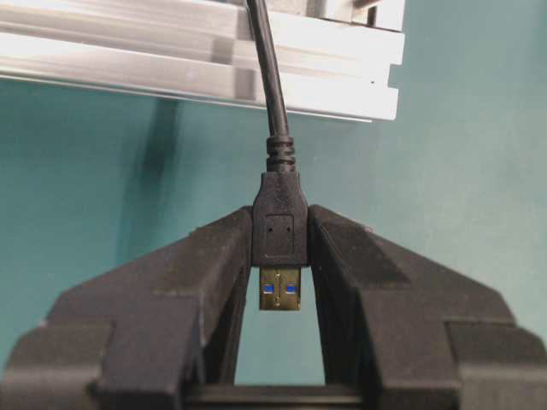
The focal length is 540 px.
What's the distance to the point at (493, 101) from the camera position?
22.7 cm, roughly.
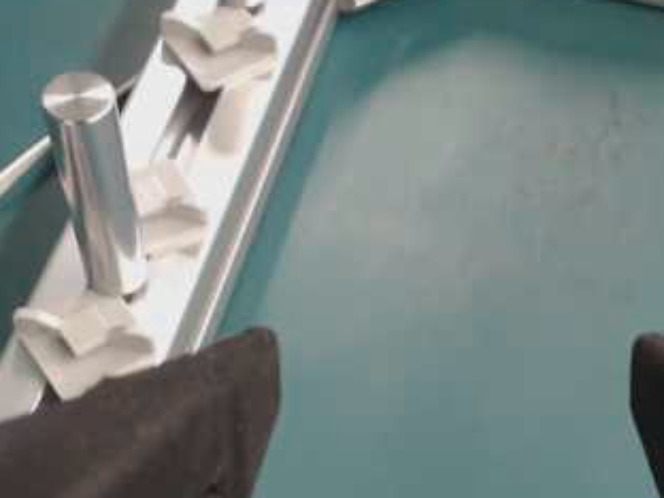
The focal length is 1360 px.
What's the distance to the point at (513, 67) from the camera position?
34.0 cm, roughly.
